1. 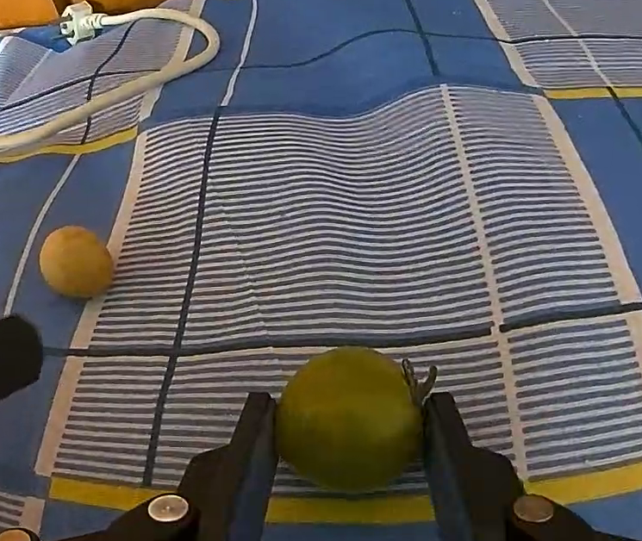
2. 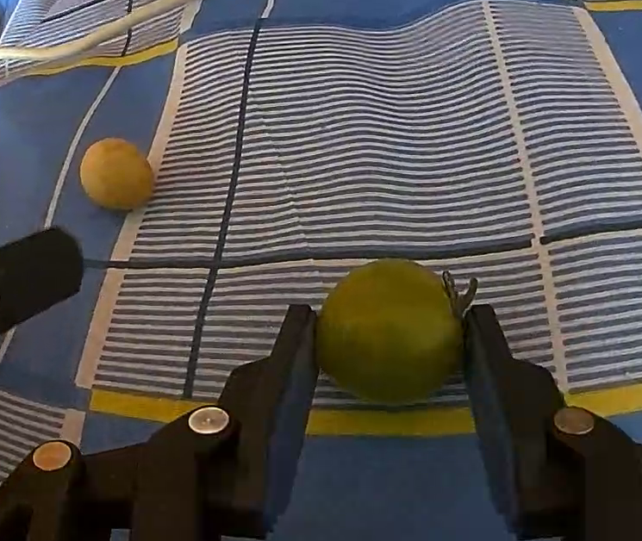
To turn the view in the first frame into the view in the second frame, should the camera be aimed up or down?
Down.
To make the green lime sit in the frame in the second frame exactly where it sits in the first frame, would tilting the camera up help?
Yes.
